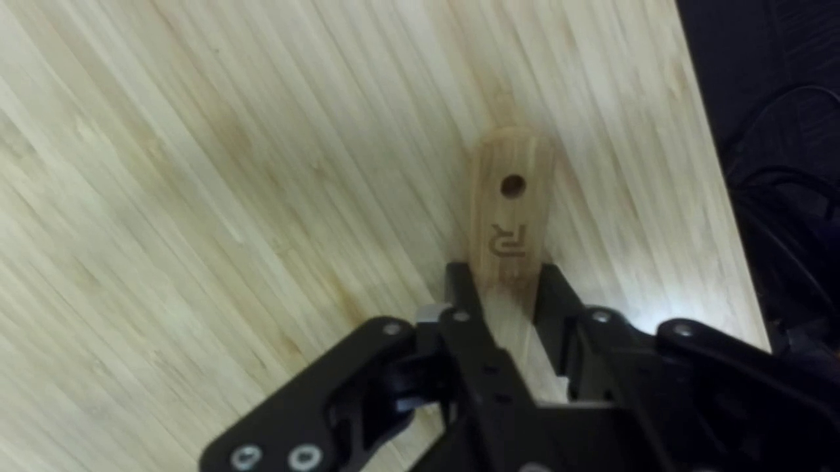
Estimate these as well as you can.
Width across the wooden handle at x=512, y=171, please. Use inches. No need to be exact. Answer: About 1 in.
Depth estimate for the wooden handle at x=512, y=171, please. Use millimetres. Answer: About 146 mm.
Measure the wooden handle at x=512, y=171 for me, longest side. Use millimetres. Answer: About 54 mm.
